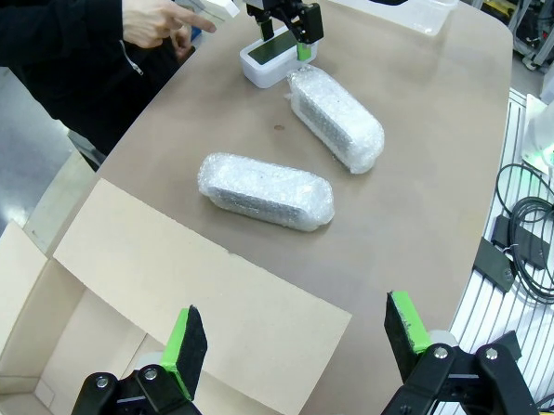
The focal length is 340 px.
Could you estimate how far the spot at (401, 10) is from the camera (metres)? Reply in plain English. From the viewpoint of this photo, the spot at (401, 10) is 0.561 m away.
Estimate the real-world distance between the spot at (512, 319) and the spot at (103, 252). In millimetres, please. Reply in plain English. The Euclidean distance from the spot at (512, 319) to the spot at (103, 252) measures 705 mm.
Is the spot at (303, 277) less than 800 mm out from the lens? yes
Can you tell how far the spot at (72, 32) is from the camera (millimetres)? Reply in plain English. From where the picture was taken, the spot at (72, 32) is about 381 mm away.
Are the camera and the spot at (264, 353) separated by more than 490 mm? no
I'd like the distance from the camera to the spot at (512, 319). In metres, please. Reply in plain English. The camera is separated from the spot at (512, 319) by 0.519 m.
